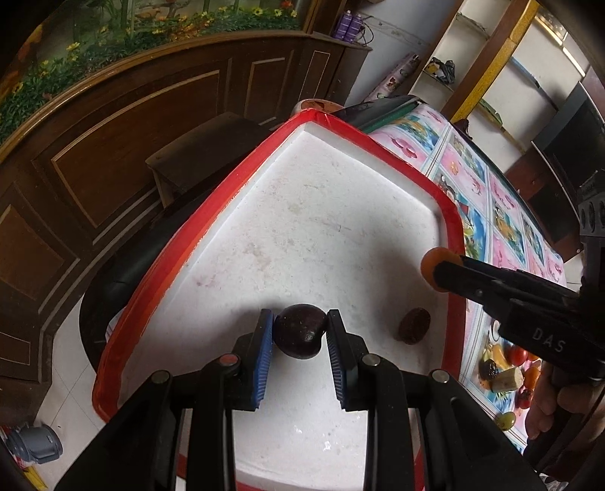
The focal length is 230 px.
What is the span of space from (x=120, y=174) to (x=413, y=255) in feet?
2.947

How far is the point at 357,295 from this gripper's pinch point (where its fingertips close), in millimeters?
52

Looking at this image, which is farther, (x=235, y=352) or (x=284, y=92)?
(x=284, y=92)

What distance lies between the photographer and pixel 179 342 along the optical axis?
0.114 m

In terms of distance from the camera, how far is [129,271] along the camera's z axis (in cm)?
13.2

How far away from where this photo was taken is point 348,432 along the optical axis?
11.5 cm

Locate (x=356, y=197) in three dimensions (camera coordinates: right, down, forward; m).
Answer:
(0.052, -0.053, 0.206)

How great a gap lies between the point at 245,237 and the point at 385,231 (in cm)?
12.2

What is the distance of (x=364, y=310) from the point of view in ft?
0.519

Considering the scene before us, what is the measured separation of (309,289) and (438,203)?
0.634 feet

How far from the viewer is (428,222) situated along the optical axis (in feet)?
0.762

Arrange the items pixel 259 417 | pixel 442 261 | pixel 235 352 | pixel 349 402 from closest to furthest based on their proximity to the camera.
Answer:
pixel 349 402 → pixel 235 352 → pixel 259 417 → pixel 442 261

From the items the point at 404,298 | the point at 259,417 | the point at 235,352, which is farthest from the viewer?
the point at 404,298

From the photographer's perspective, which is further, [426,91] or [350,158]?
[426,91]

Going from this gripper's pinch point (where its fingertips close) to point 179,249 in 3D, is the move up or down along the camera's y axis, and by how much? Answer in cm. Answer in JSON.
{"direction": "up", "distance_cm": 3.8}

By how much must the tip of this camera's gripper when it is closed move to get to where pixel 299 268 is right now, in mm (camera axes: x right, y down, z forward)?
(0, -26, 27)

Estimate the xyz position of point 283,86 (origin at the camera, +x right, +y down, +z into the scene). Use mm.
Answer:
(-96, -954, 1059)

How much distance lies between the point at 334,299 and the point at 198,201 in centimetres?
13.0

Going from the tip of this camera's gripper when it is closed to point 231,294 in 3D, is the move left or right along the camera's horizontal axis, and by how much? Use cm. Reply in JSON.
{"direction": "left", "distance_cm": 4.1}

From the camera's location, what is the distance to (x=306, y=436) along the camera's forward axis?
0.357 feet

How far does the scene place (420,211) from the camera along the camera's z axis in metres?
0.235

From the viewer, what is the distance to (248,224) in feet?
0.531

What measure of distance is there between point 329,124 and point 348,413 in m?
0.256

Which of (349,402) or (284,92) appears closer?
(349,402)

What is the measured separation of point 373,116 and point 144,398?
0.426 m

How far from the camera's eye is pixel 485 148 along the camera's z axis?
1097 mm

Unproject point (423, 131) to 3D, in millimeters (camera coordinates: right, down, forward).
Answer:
(234, -236, 353)
